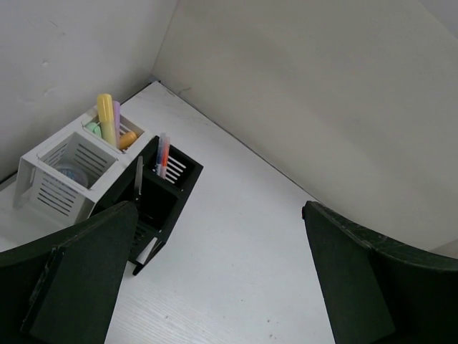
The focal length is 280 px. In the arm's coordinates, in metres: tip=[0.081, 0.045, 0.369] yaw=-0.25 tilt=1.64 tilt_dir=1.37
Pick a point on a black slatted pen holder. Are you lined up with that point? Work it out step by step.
Black slatted pen holder: pixel (168, 190)
Where the gripper would land if lowered vertically: below the image
Gap right in the image ≈ 0.037 m
Gap up in the image ≈ 0.206 m
Image right, in the arm's axes = (cos(yaw), sin(yaw)) = (cos(-0.25), sin(-0.25)) = (0.969, -0.247)
Image up, in the arm's axes = (-sin(yaw), cos(yaw)) = (0.247, 0.969)
Move = gap right * image right + gap up * image up = 0.037 * (0.969, -0.247) + 0.206 * (0.247, 0.969) = (0.087, 0.190) m
Goal = tip + move = (0.081, 0.045) + (0.087, 0.190) = (0.168, 0.235) m
Distance to move = sqrt(0.087^2 + 0.190^2) = 0.209 m
Lined up (within 0.02 m)? 0.209 >= 0.02, so no
